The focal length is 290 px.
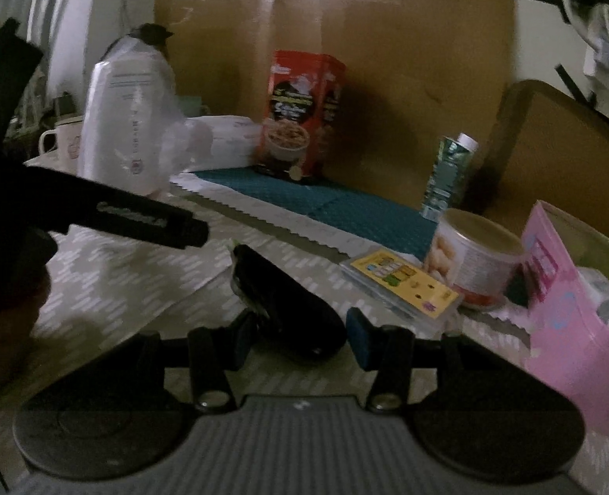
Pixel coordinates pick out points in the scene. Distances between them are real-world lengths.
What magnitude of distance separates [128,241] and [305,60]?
312mm

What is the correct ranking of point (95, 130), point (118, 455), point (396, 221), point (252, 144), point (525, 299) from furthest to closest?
point (252, 144) > point (396, 221) > point (525, 299) > point (95, 130) > point (118, 455)

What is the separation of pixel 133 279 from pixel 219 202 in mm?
147

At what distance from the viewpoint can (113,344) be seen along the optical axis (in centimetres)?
13.0

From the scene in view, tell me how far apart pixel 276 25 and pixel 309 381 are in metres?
0.558

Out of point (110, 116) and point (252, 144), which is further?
point (252, 144)

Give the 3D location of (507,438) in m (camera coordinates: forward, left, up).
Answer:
(0.037, -0.039, -0.037)

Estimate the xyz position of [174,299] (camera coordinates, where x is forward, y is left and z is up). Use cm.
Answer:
(17.1, 8.3, -3.3)

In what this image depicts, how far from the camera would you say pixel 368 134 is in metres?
0.442

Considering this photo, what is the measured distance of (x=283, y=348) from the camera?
14.4 centimetres

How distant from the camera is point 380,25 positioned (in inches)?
13.69

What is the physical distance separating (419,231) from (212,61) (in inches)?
21.00

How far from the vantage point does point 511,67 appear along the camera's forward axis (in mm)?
287

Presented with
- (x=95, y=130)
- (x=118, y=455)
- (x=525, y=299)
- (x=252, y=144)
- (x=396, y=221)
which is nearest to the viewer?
(x=118, y=455)

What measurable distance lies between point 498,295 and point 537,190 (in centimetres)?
25.8

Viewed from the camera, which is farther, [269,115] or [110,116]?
[269,115]

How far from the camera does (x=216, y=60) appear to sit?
0.500 metres

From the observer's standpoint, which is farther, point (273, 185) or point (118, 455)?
point (273, 185)

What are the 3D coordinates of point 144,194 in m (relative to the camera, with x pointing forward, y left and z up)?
(0.236, 0.147, 0.048)

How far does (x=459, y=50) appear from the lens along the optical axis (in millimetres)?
313

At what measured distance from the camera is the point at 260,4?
40.6 centimetres

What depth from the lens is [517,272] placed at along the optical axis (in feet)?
0.881

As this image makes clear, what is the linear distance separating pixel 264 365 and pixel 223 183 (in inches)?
10.76
